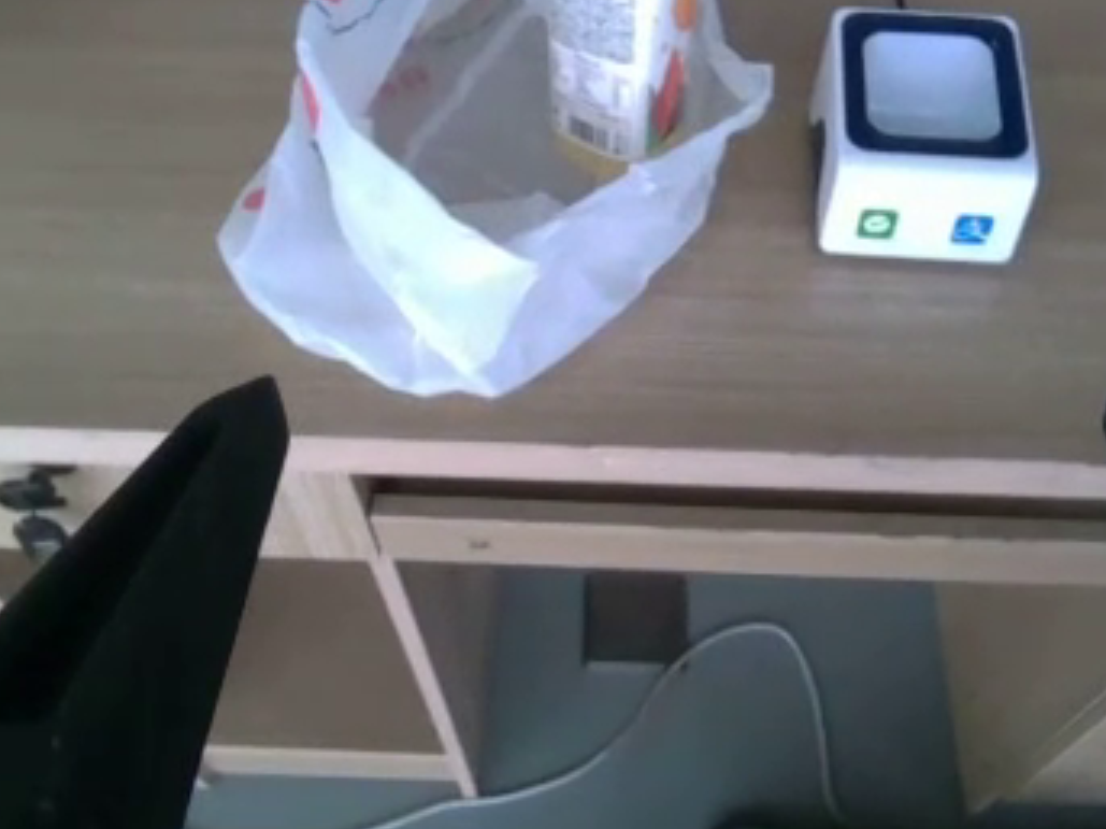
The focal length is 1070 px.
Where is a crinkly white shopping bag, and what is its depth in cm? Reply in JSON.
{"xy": [382, 259], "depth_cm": 42.8}
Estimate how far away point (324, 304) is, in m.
0.45
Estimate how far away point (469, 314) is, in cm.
42.3
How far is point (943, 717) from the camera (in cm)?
111.8
